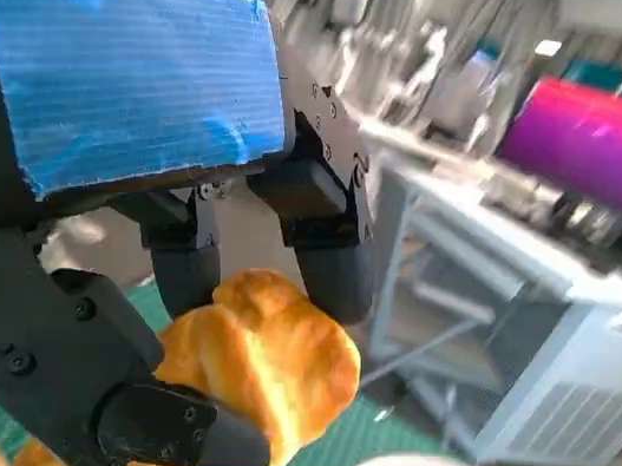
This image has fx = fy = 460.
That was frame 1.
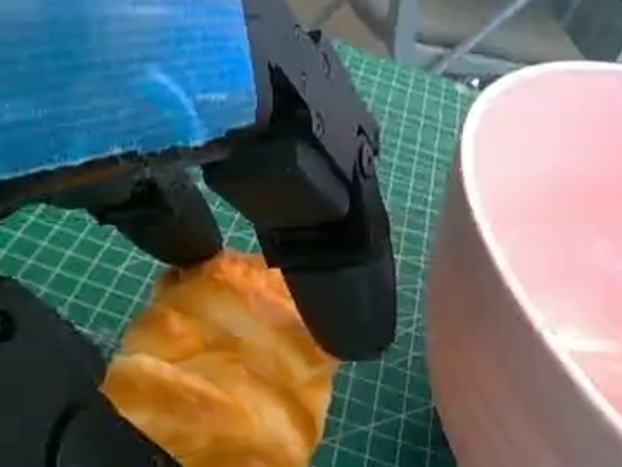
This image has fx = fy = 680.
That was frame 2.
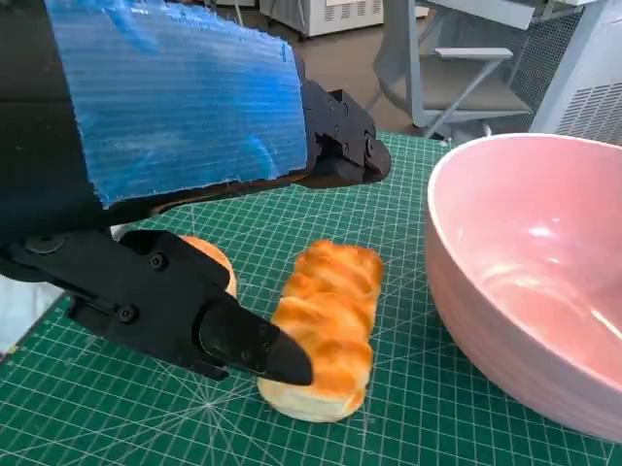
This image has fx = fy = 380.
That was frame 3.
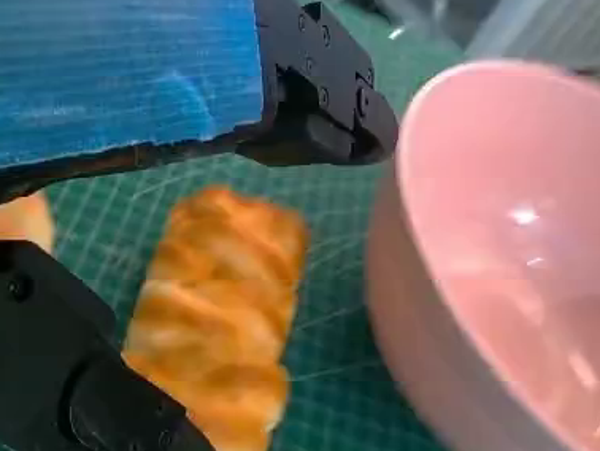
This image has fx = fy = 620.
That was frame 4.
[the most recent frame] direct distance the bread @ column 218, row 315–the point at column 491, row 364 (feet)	0.3
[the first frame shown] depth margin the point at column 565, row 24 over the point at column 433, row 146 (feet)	3.6
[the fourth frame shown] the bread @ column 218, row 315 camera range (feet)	0.7
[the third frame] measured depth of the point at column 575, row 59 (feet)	4.2
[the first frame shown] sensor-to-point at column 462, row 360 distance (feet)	4.2
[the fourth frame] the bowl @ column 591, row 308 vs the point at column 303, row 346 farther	bowl @ column 591, row 308
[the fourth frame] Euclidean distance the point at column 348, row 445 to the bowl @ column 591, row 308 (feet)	0.5
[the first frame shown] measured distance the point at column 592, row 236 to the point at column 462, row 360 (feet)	2.9
